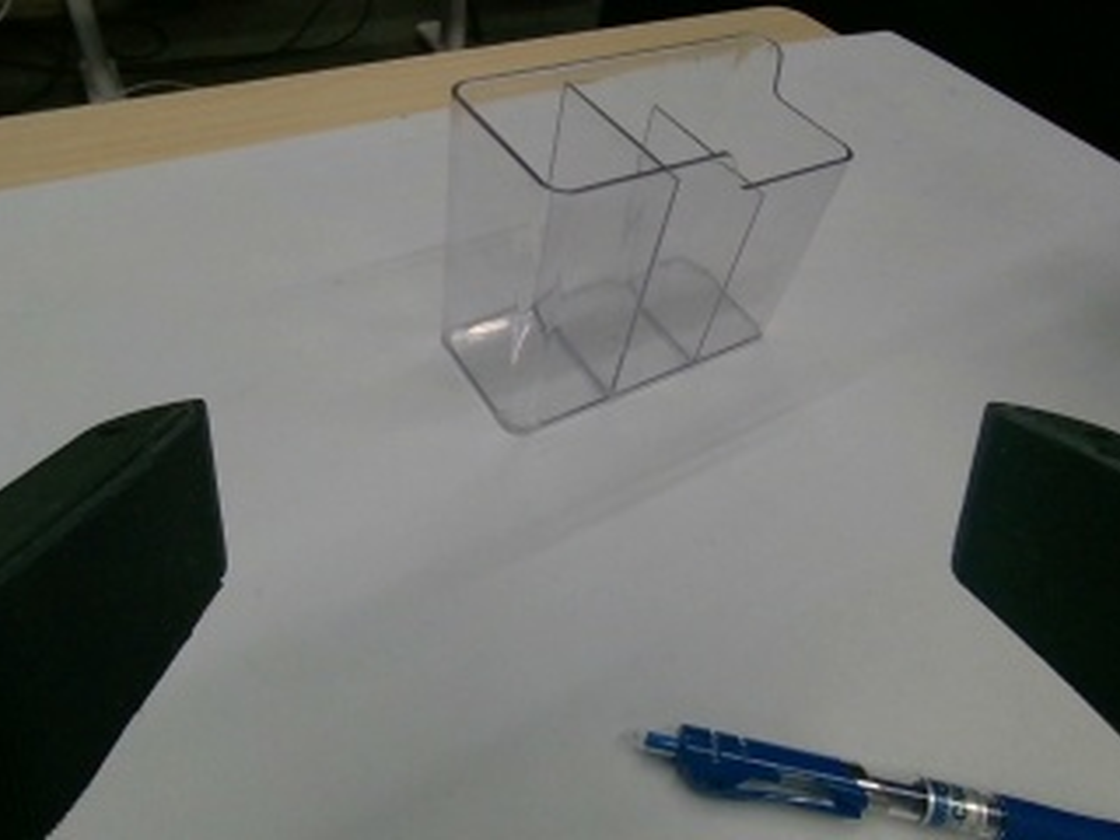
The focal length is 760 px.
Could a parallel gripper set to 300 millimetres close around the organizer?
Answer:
Yes
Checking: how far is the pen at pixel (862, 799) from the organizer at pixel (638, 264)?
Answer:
Around 162 millimetres
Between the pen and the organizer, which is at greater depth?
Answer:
The organizer
